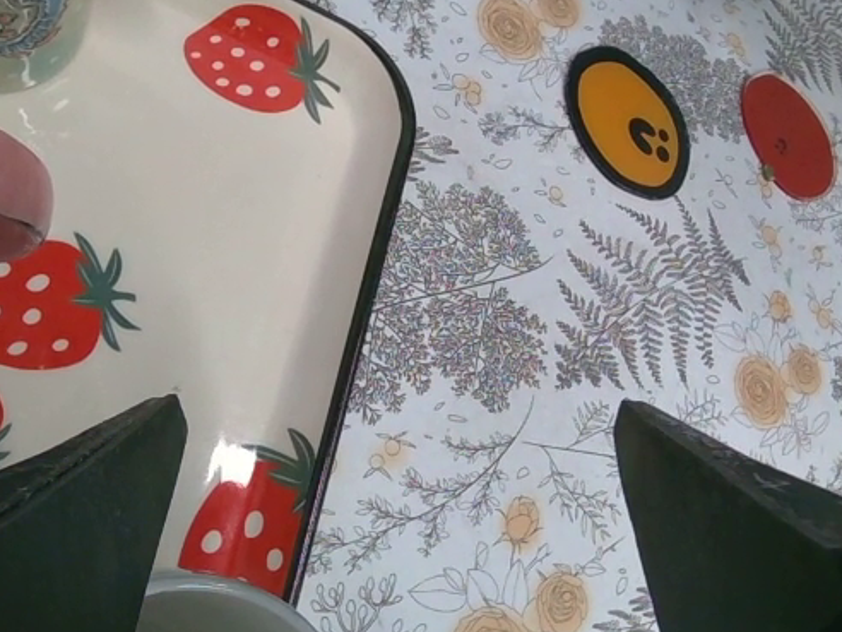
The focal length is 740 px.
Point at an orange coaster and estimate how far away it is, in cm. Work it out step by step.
Pixel: (789, 139)
Edge pixels: (757, 75), (817, 196)
Apparent size = sqrt((817 - 757)^2 + (196 - 75)^2) = 135 px
Real size: about 8.7 cm
Depth = focal length * real size / apparent size = 740 * 8.7 / 135 = 47.7 cm
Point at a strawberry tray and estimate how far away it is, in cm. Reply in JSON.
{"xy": [230, 189], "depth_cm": 29.0}
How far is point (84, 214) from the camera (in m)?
0.264
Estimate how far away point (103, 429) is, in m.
0.124
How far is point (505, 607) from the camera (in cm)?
30.3
